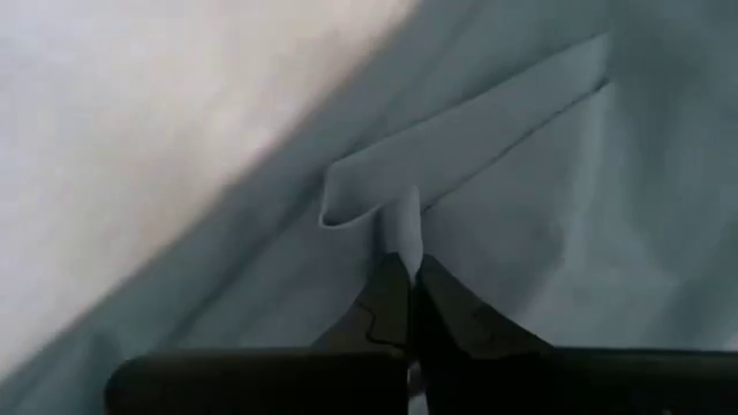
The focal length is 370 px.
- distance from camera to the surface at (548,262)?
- approximately 171 millimeters
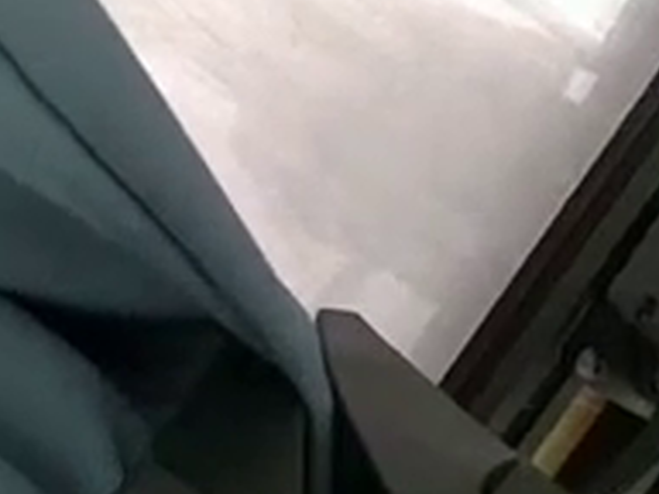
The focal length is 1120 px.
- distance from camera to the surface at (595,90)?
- approximately 263 millimeters
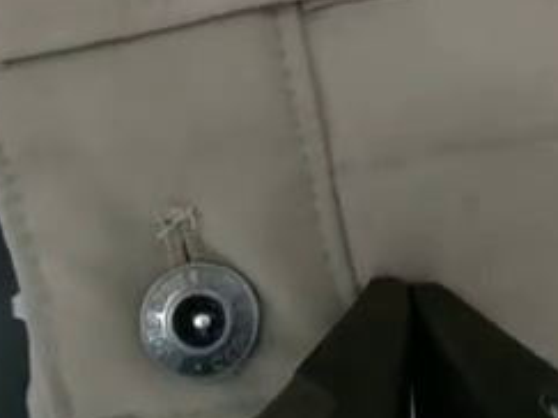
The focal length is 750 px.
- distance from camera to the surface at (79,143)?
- approximately 119 millimeters
